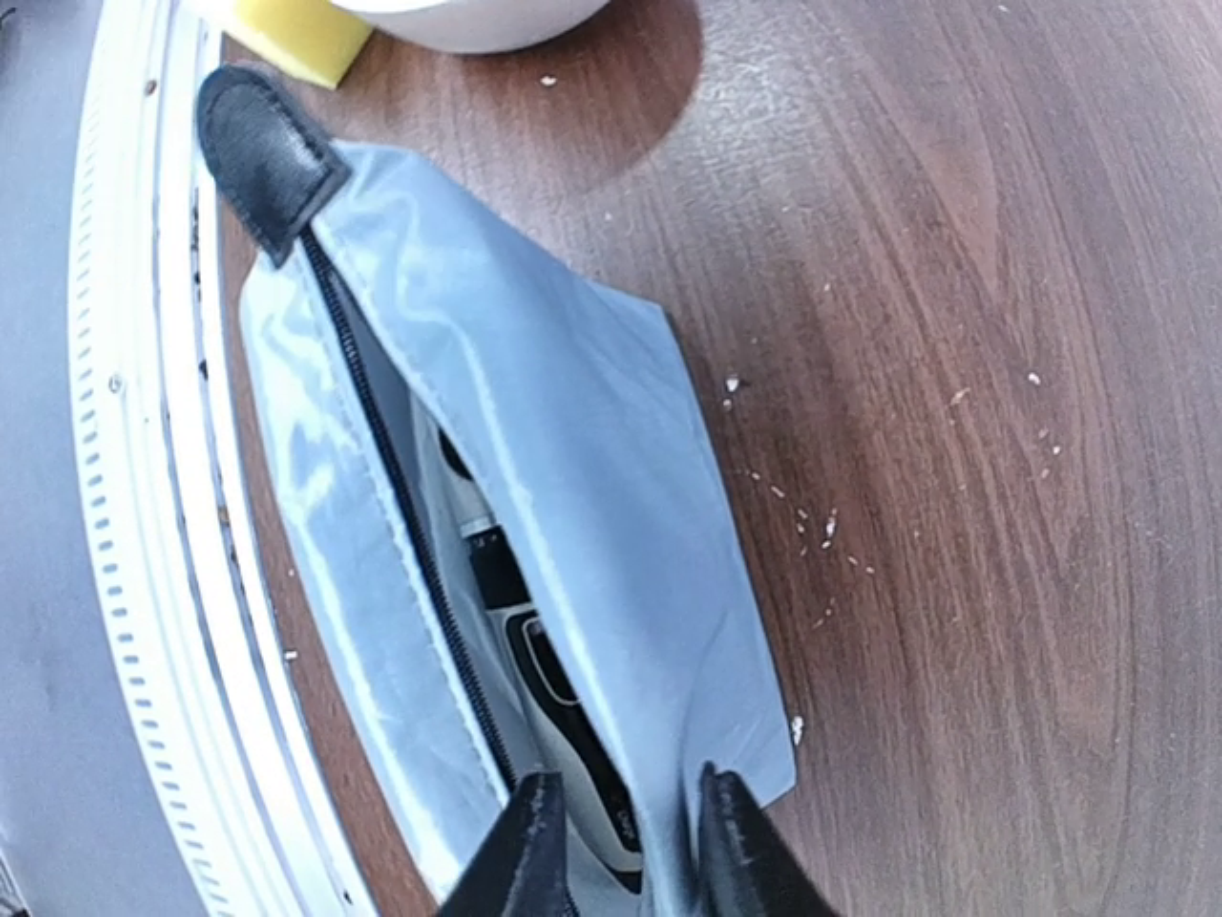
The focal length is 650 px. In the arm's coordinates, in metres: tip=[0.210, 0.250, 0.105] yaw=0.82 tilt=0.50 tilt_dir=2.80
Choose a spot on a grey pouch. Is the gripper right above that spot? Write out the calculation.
Grey pouch: at (499, 482)
Spot straight below the gripper: (696, 652)
Error right in the image ≈ -0.015 m
Error up in the image ≈ 0.051 m
Image right, in the arm's axes = (cos(yaw), sin(yaw)) = (cos(0.82), sin(0.82)) = (0.682, 0.731)
Image up, in the arm's axes = (-sin(yaw), cos(yaw)) = (-0.731, 0.682)
Move = error right × image right + error up × image up = -0.015 × (0.682, 0.731) + 0.051 × (-0.731, 0.682) = (-0.048, 0.024) m
Goal = tip + move = (0.210, 0.250) + (-0.048, 0.024) = (0.162, 0.274) m
Distance to move = √((-0.048)² + 0.024²) = 0.054 m
Lined up (within 0.02 m)? 0.054 ≥ 0.02, so no
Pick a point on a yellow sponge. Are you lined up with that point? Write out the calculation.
Yellow sponge: at (312, 39)
Spot straight below the gripper: (696, 652)
Error right in the image ≈ -0.130 m
Error up in the image ≈ 0.215 m
Image right, in the arm's axes = (cos(yaw), sin(yaw)) = (cos(0.82), sin(0.82)) = (0.682, 0.731)
Image up, in the arm's axes = (-sin(yaw), cos(yaw)) = (-0.731, 0.682)
Move = error right × image right + error up × image up = -0.130 × (0.682, 0.731) + 0.215 × (-0.731, 0.682) = (-0.246, 0.052) m
Goal = tip + move = (0.210, 0.250) + (-0.246, 0.052) = (-0.036, 0.302) m
Distance to move = √((-0.246)² + 0.052²) = 0.251 m
Lined up (within 0.02 m)? 0.251 ≥ 0.02, so no
